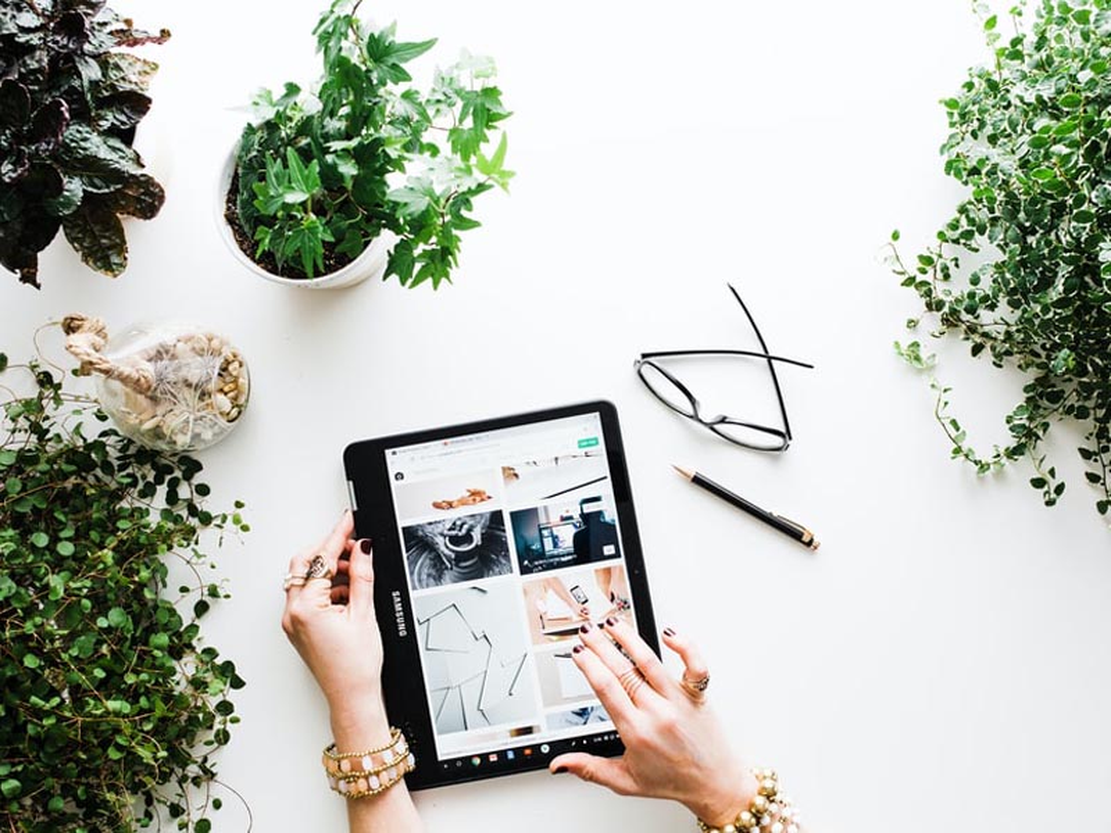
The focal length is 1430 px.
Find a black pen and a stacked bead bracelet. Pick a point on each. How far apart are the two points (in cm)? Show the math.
Black pen: at (753, 510), depth ≈ 112.2 cm
Stacked bead bracelet: at (368, 768), depth ≈ 108.7 cm
Offset in the image plane ≈ 35.6 cm
Depth offset = 112.2 - 108.7 = 3.5 cm
Distance = sqrt(offset in the image plane^2 + depth offset^2) = sqrt(35.6^2 + 3.5^2) = 35.8 cm
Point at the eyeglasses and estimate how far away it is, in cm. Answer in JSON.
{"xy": [720, 422], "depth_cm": 112.9}
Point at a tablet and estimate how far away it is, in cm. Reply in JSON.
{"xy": [497, 585], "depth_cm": 112.1}
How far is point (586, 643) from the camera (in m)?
1.091
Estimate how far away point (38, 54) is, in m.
0.978
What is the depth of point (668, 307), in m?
1.142
